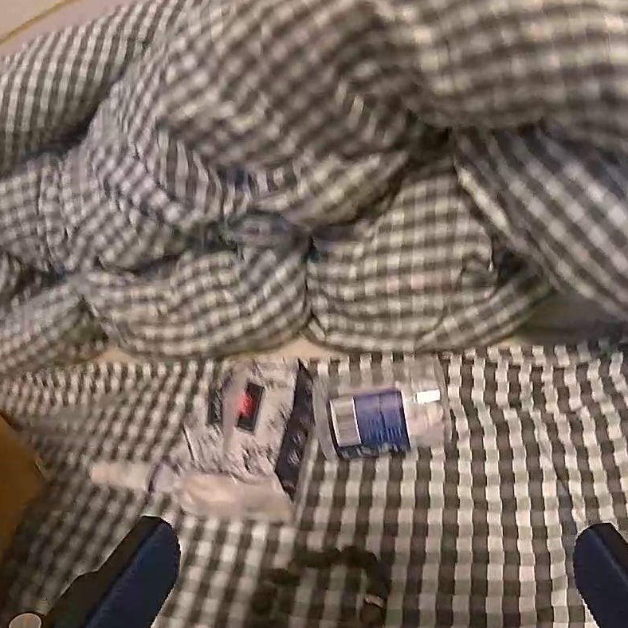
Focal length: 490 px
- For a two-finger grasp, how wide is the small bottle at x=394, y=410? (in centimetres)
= 5.6
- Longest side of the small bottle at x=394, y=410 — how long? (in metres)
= 0.087
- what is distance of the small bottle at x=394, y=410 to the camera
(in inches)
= 12.5
